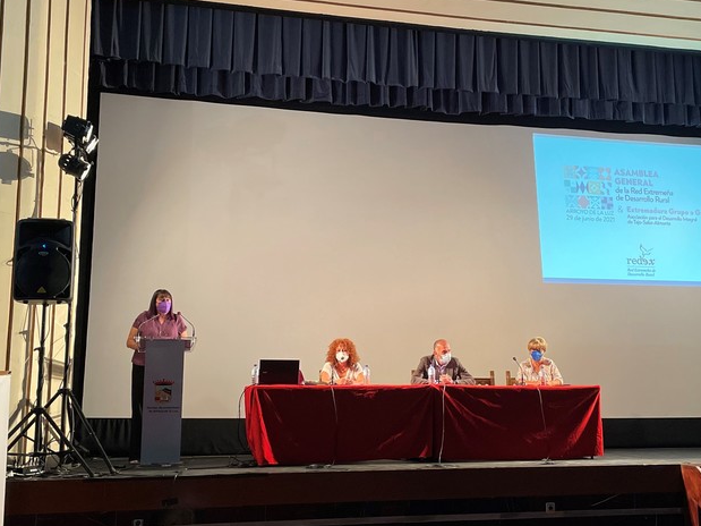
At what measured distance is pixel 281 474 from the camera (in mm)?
5448

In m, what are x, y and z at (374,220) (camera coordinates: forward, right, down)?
(8.25, 0.23, -0.41)

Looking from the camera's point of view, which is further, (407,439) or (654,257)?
(654,257)

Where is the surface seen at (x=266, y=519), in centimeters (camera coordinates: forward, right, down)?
(551, -53, 164)

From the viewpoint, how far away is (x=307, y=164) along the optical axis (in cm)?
819

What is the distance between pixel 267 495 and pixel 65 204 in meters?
2.90

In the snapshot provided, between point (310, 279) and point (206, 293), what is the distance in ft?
3.17

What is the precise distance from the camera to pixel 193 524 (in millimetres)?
5362

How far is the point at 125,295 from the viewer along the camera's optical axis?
765cm

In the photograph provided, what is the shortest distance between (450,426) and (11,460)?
9.69ft

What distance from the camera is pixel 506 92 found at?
834cm

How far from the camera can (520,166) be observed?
8.66 meters

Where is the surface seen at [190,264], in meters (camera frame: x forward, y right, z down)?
(7.81, -1.44, 0.02)

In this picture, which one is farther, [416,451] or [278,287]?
[278,287]

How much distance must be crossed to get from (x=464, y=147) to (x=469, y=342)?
1946 millimetres

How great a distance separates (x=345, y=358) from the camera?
6.61 m

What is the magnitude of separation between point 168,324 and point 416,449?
1968 mm

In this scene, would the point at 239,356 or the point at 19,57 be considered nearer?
the point at 19,57

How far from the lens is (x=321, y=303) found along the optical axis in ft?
26.4

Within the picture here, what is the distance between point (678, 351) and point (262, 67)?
16.5 ft

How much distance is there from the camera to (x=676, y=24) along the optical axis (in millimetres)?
7780
